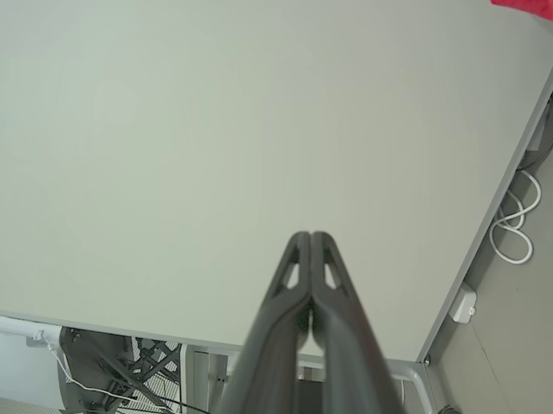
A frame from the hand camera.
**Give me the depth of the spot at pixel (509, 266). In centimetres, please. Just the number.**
76.2

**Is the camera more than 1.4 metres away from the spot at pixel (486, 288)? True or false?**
false

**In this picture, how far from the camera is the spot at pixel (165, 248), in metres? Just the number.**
0.871

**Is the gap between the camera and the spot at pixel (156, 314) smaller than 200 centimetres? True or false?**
true

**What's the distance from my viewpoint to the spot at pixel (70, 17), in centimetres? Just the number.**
65.2

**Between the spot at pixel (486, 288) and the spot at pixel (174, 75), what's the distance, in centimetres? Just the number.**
85.2

